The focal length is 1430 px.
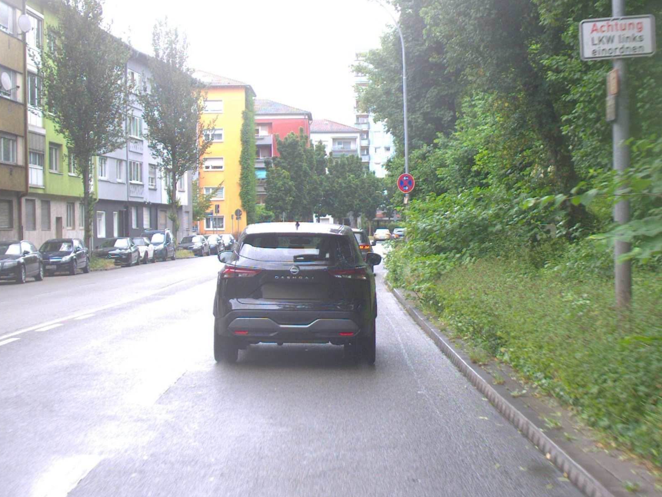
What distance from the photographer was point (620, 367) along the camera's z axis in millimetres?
10054

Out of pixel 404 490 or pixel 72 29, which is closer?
pixel 404 490

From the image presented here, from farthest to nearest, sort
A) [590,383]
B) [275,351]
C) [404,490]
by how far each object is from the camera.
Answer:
[275,351] > [590,383] > [404,490]

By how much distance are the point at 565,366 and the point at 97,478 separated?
371 cm

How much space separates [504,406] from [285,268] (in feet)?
11.1

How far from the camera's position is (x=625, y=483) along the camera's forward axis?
8.18 meters

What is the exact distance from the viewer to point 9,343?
1934cm

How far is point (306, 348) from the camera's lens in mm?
14956

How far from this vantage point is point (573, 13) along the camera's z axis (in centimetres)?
2114

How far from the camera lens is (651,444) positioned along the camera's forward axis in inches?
346

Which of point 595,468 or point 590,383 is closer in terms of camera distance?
point 595,468

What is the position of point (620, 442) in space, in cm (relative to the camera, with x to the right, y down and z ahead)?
(189, 126, 934)

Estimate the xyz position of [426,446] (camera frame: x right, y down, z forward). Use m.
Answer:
(0.70, 1.44, 10.54)

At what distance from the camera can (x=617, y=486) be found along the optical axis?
821cm

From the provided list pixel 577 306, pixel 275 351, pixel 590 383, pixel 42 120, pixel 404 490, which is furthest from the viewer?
pixel 42 120

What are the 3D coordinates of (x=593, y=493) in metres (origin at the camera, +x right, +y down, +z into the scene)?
(1.51, 1.40, 8.24)

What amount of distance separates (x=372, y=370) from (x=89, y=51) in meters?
50.8

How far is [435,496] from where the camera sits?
27.7 ft

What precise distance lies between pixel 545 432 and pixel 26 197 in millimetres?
57660

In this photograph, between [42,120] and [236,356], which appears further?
[42,120]

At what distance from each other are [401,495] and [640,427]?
1.72 metres

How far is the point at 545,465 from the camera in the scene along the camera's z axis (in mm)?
9615

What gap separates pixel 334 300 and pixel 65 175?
191 ft
